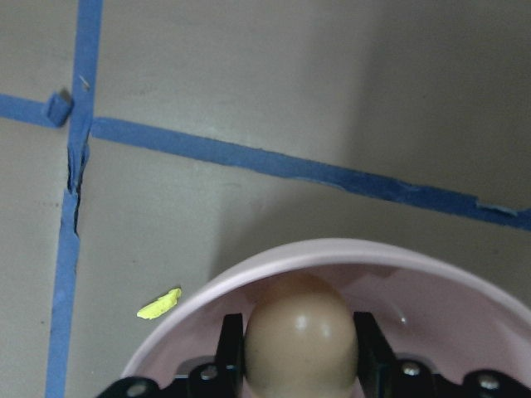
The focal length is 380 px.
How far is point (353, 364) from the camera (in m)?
0.13
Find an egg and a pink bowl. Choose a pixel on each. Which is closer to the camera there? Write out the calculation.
Egg: at (301, 342), depth ≈ 12.9 cm
Pink bowl: at (437, 313), depth ≈ 16.7 cm
Compare the depths: 12.9 < 16.7
Closer to the camera: egg
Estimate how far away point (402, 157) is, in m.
0.16
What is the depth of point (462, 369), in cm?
16.8
